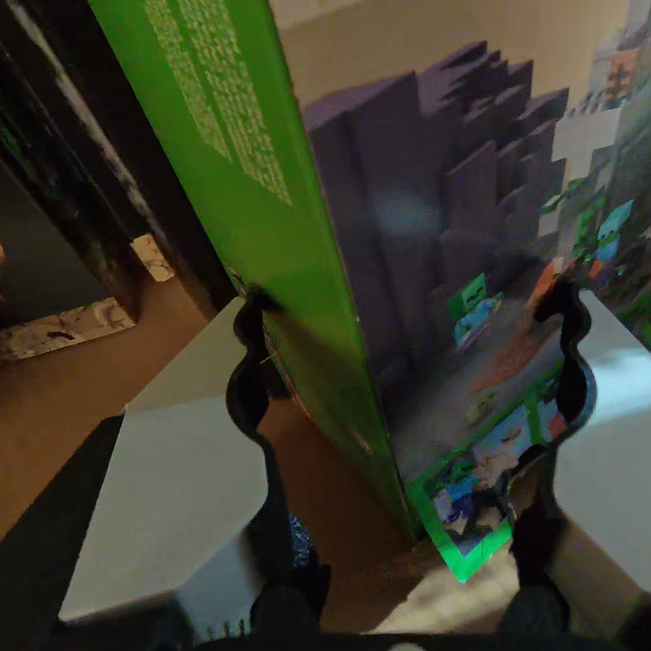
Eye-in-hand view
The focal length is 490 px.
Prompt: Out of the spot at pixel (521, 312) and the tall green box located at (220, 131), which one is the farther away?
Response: the spot at pixel (521, 312)

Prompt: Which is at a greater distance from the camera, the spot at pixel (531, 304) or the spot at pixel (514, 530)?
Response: the spot at pixel (514, 530)

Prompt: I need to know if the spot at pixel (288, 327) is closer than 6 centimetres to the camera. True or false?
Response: false

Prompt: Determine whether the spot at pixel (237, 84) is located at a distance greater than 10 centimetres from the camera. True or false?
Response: false

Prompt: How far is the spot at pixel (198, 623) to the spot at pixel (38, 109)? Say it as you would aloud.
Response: twenty-six centimetres

